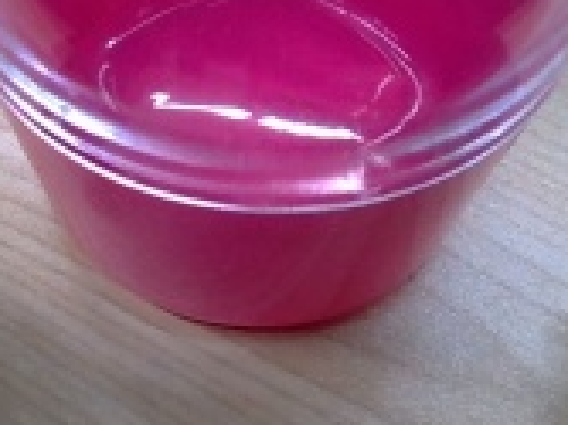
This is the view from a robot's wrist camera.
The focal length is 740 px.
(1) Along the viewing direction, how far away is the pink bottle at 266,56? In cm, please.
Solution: 10.0 centimetres
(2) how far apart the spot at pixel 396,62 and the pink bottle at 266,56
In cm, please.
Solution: 1.7 centimetres
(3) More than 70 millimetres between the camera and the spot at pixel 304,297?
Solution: yes
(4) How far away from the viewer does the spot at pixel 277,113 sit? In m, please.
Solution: 0.097 metres
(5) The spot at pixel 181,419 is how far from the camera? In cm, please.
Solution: 9.5 centimetres
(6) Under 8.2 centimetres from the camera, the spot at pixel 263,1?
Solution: no
